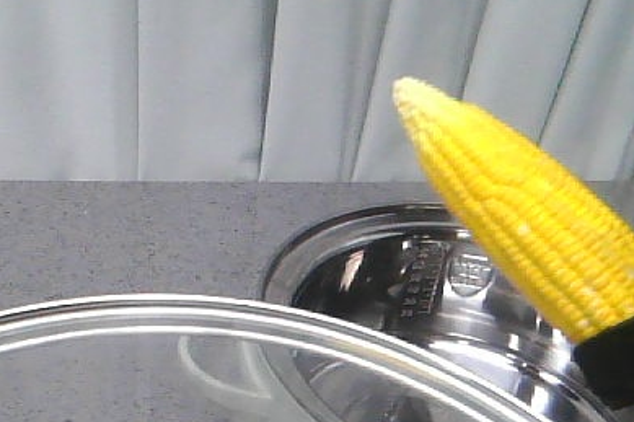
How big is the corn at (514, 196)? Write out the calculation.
Real size ≈ 14.2 cm
Edges: (399, 81), (633, 315)
Apparent size = sqrt((633 - 399)^2 + (315 - 81)^2) = 331 px
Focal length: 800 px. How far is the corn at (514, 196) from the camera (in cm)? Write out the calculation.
Depth = focal length * real size / apparent size = 800 * 14.2 / 331 = 34.3 cm
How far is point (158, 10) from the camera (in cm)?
65.4
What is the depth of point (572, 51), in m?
0.750
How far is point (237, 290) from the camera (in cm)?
62.3
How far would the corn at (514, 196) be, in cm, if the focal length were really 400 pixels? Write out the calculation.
Depth = focal length * real size / apparent size = 400 * 14.2 / 331 = 17.2 cm
